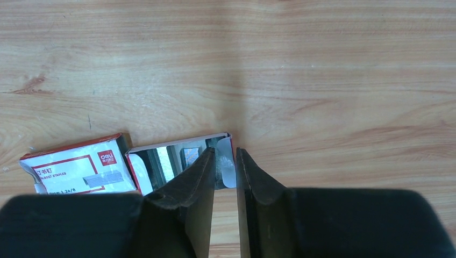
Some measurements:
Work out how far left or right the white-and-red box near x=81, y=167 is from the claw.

left 89 millimetres

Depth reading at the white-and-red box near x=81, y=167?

150 millimetres

